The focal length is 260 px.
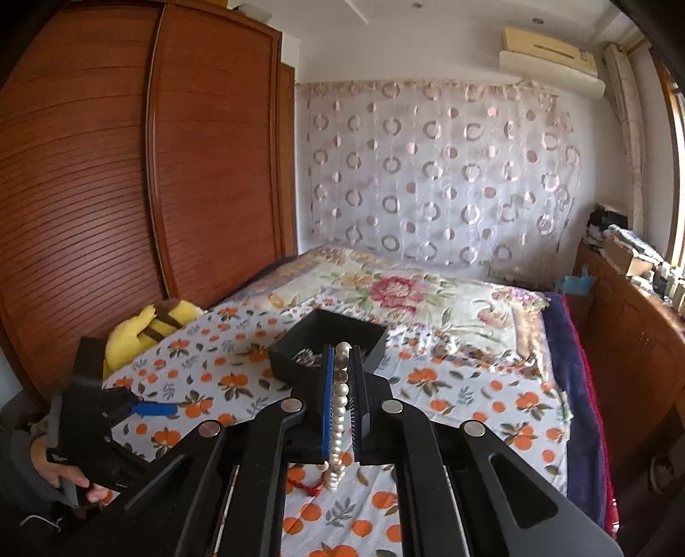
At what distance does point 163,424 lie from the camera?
264 millimetres

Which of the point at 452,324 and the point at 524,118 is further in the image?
the point at 524,118

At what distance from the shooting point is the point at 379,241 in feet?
7.215

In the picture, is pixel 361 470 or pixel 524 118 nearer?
pixel 361 470

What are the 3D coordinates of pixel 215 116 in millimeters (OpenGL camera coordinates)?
(-527, 728, -843)

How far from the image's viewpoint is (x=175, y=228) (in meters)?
0.837

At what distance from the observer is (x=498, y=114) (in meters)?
1.343

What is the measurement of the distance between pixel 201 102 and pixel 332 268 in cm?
103.1

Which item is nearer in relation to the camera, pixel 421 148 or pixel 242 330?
pixel 242 330

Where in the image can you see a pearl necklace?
(339, 399)

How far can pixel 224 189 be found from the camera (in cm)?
101.9

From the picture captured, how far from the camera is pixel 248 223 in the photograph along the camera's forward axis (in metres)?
1.216

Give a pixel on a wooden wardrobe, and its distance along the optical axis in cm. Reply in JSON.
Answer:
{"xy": [129, 172], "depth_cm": 61.8}

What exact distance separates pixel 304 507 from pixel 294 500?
13 mm

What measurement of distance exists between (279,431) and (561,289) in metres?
1.878

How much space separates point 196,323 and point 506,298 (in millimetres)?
1250

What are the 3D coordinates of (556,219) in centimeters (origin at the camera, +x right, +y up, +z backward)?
(160.7, 52.0, -143.1)

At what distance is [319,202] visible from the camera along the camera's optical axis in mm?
2293

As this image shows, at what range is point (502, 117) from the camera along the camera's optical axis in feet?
4.394
